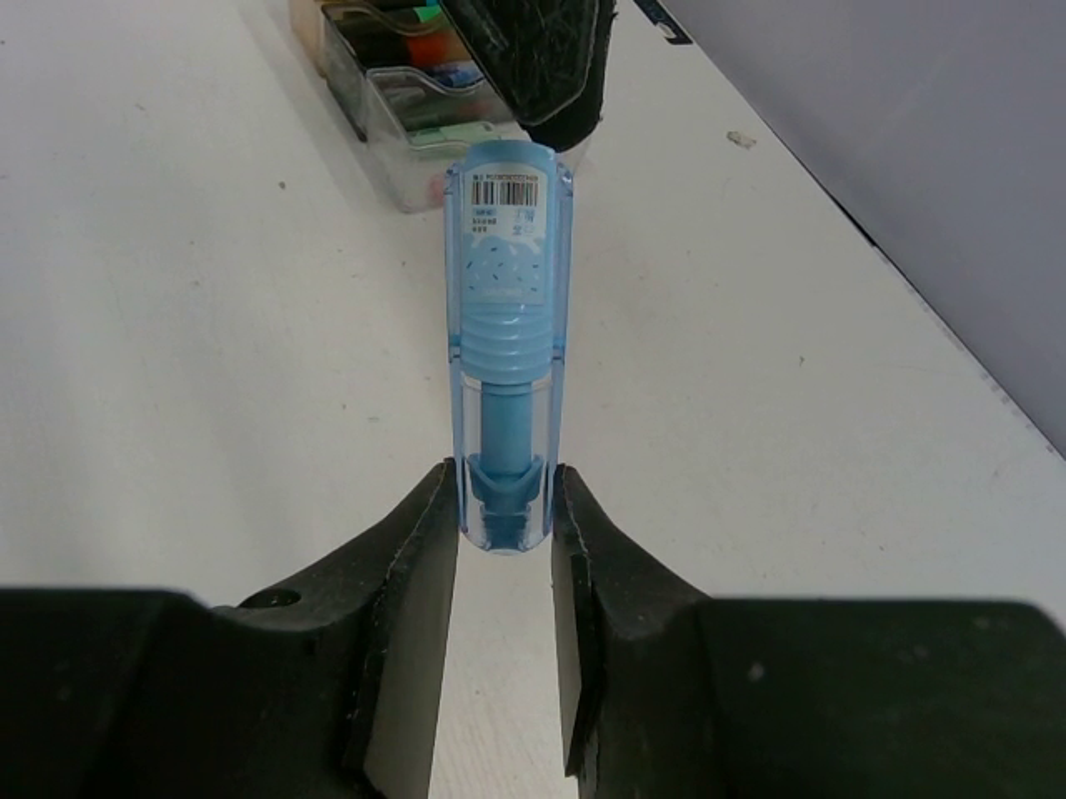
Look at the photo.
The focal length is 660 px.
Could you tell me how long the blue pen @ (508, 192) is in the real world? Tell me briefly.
3.3 inches end to end.
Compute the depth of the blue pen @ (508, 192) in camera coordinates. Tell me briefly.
The camera is 5.0 inches from the blue pen @ (508, 192).
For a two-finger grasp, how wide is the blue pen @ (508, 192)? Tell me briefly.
0.9 inches, roughly.
